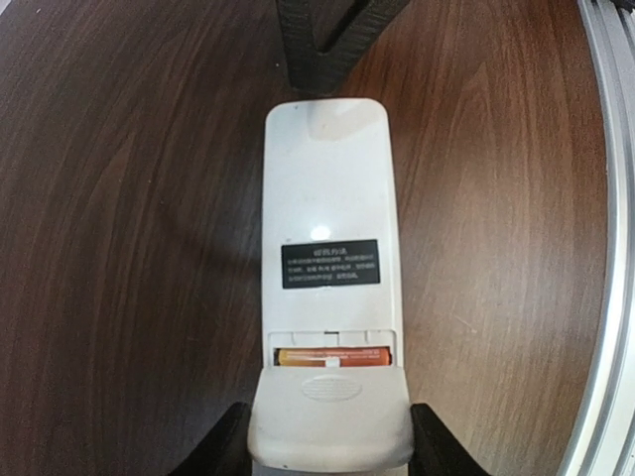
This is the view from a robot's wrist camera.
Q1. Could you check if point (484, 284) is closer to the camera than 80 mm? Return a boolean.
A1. false

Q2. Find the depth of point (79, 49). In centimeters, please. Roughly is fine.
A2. 19 cm

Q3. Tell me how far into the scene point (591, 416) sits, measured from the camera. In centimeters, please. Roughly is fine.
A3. 12 cm

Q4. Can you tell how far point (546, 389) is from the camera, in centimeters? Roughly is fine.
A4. 12 cm

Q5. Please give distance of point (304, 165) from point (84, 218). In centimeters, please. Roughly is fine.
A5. 13 cm

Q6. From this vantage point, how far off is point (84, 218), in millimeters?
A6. 158 mm

